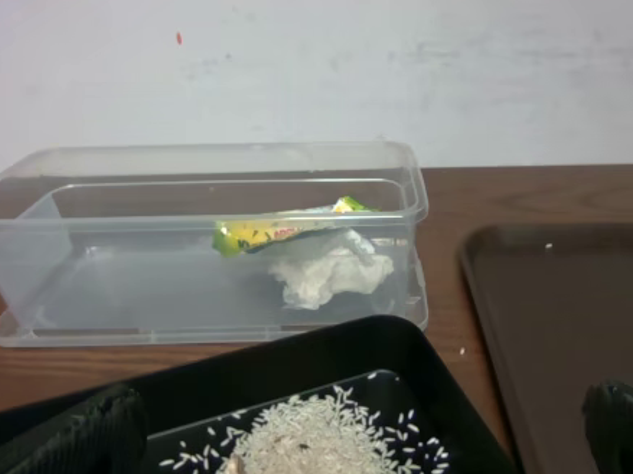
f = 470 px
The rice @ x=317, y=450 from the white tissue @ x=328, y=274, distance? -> 124 millimeters.
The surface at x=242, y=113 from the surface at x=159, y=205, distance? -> 181 millimeters.
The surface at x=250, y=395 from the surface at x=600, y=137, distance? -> 526 millimeters.
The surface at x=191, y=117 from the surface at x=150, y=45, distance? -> 87 millimeters.
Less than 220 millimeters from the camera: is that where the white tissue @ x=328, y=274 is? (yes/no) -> No.
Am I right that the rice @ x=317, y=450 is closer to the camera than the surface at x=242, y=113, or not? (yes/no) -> Yes.
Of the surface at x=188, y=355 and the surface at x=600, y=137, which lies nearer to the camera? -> The surface at x=188, y=355.
